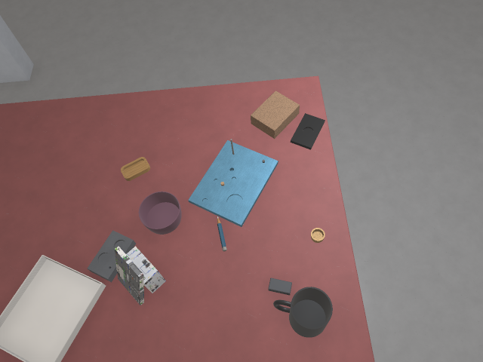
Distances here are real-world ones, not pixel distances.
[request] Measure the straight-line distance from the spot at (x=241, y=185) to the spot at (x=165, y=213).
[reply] 208 mm
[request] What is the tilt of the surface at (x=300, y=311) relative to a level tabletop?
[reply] 0 degrees
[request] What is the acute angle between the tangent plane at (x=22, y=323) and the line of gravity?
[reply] 90 degrees
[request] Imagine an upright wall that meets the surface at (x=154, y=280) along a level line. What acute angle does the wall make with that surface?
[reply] 0 degrees
